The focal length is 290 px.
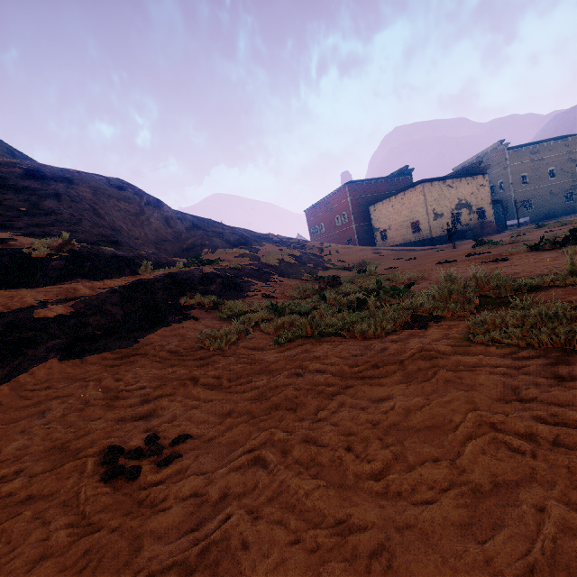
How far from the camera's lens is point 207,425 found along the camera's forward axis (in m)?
2.45

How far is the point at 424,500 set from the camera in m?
1.35

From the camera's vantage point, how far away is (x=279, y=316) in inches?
246

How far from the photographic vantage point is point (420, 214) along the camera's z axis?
3303cm

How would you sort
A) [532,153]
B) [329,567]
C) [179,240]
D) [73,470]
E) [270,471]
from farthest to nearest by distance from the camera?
[532,153], [179,240], [73,470], [270,471], [329,567]

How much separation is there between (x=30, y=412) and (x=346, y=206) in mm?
43519

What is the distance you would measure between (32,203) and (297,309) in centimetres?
1331

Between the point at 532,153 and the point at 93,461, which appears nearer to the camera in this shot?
the point at 93,461

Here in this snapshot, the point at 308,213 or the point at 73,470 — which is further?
the point at 308,213

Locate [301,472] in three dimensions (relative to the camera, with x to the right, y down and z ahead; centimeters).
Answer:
(8, 107, 168)

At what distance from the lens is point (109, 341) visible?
5.26 m

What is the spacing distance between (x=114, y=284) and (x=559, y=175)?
59045 mm

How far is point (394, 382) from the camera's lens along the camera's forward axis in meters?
2.55

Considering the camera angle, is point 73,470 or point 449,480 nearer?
point 449,480

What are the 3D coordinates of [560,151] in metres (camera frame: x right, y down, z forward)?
(39.81, -20.13, 42.25)

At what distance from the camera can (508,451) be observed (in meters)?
1.53

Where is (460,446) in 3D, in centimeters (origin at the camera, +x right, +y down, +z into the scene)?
(98, 90, 165)

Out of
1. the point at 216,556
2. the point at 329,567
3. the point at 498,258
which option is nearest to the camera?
the point at 329,567

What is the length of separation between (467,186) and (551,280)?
3548 centimetres

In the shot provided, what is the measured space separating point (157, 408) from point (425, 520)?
8.55 feet

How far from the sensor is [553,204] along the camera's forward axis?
42875mm

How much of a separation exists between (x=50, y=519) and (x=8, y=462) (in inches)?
43.0

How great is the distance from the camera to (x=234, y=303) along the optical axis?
312 inches
